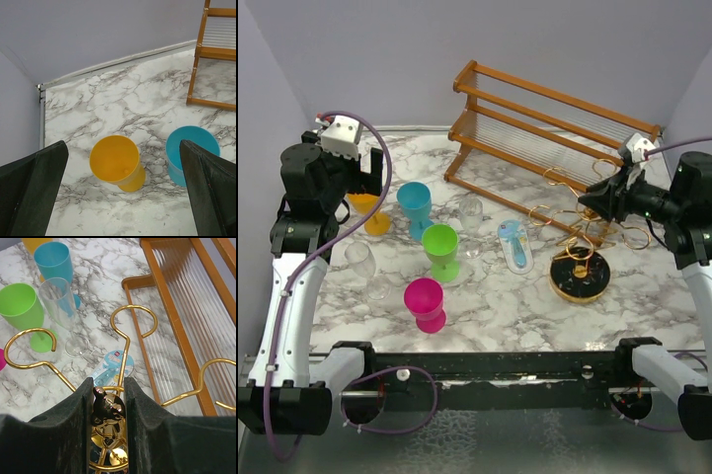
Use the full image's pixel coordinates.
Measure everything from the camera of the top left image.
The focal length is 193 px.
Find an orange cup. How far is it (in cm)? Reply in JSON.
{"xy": [117, 161], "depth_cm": 39.7}
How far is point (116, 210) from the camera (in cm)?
43.9
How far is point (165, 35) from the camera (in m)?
0.606
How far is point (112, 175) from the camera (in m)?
0.380
